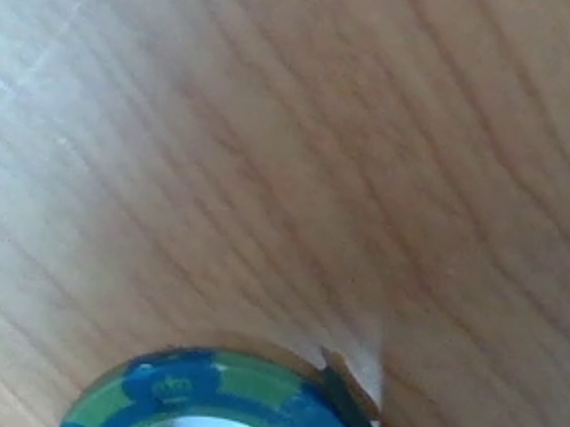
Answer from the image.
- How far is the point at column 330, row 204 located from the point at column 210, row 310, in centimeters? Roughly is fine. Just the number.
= 2
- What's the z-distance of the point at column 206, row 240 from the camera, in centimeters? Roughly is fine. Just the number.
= 8
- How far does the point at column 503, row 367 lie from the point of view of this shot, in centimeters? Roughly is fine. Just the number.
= 9
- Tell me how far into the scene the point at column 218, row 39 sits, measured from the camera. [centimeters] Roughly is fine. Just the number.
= 8
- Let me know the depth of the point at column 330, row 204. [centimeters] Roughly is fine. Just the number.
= 8
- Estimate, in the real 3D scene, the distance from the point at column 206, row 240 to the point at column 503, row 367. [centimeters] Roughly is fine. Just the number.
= 4
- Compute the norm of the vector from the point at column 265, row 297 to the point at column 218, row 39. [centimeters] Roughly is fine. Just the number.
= 3
